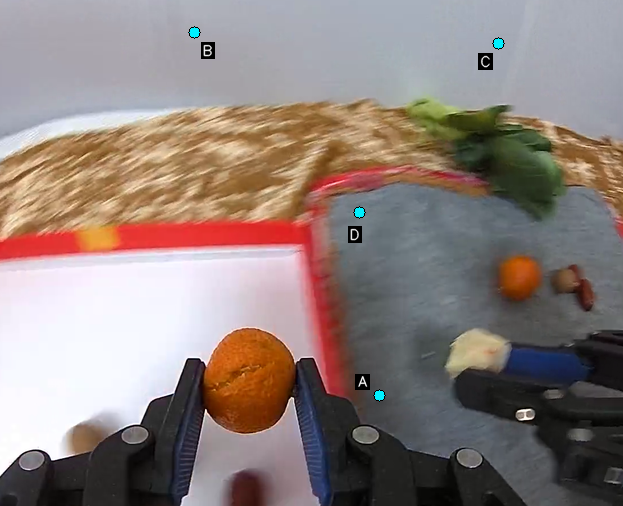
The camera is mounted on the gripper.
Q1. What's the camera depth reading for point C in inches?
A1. 12.8 in

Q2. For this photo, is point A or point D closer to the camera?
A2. point A

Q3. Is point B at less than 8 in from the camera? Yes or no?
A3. no

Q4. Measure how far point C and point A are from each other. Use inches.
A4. 16.1 in

